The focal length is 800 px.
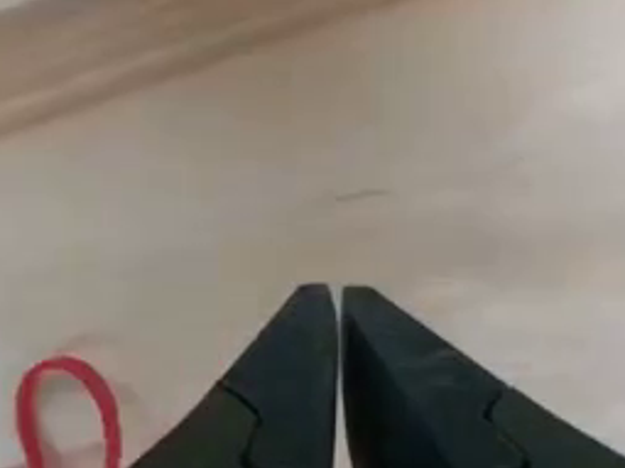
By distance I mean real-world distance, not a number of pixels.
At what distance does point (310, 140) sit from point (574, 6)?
5.6 cm

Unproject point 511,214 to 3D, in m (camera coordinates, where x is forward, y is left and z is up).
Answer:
(0.156, -0.038, 0.004)

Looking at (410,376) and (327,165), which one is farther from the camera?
(327,165)

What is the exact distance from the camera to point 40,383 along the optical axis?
6.26 inches

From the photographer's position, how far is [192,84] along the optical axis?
150 mm

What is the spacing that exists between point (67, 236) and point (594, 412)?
0.361 feet

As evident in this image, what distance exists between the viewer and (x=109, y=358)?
0.521ft

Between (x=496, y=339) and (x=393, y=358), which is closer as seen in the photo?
(x=393, y=358)

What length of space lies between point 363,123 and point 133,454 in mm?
81

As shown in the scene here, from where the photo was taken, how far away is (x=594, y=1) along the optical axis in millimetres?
150

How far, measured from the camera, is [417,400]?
0.073 meters

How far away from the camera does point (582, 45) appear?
151 millimetres

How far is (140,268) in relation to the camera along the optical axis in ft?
0.513

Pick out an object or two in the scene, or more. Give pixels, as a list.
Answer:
- red band (62, 420)

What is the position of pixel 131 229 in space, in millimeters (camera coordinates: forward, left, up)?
(155, 36, 1)

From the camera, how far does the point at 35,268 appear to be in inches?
6.13
